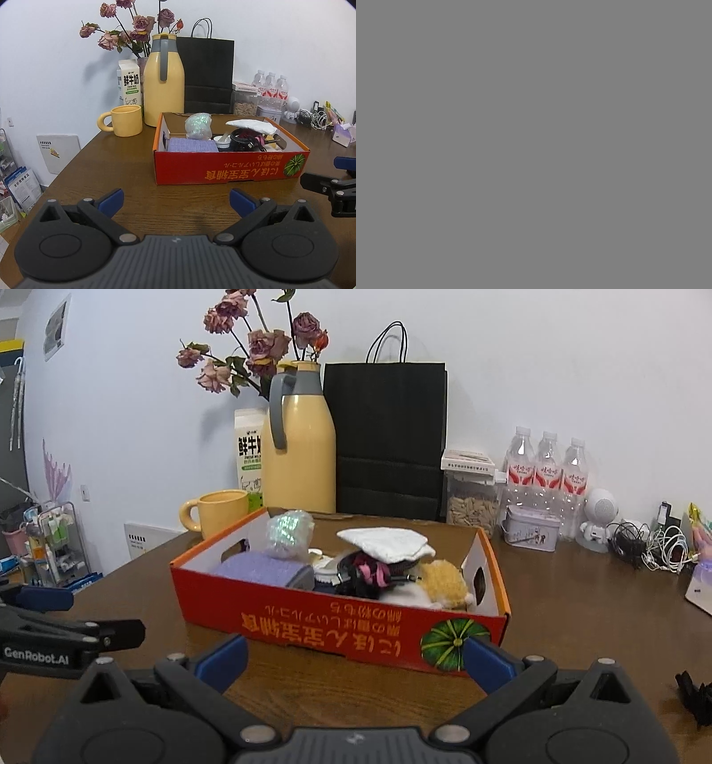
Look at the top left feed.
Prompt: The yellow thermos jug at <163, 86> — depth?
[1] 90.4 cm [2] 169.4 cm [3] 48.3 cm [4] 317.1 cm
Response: 3

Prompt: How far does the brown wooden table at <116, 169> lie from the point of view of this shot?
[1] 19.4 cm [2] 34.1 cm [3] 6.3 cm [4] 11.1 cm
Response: 2

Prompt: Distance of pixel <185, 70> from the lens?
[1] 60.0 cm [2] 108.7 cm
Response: 1

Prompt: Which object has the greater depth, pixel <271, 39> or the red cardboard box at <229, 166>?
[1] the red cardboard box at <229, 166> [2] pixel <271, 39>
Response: 2

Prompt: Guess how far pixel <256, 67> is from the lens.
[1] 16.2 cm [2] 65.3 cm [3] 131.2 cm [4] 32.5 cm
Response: 2

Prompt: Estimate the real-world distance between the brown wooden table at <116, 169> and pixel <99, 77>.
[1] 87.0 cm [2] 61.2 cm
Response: 2

